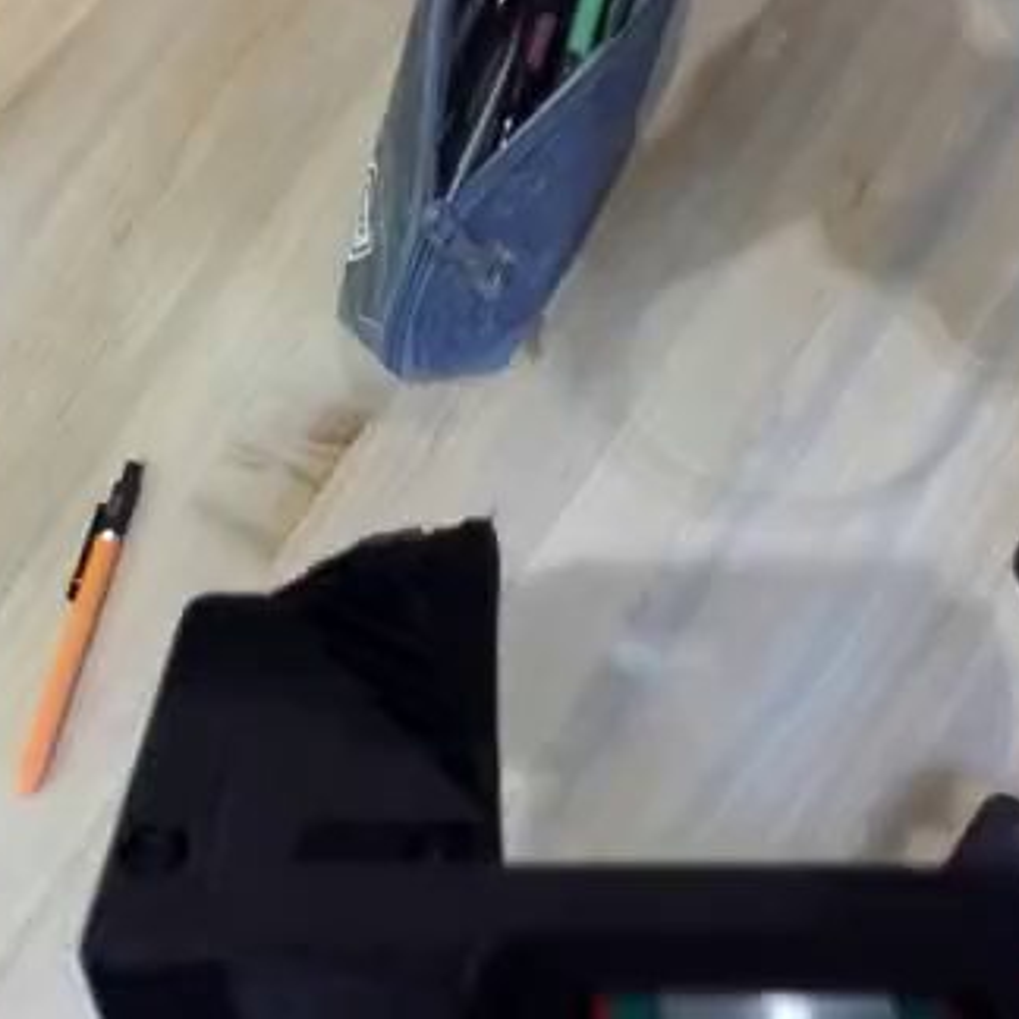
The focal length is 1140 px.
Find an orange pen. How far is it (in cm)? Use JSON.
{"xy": [73, 627], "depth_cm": 48.4}
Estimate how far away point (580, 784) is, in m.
0.46
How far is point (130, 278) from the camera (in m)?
0.51
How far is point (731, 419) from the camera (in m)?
0.47
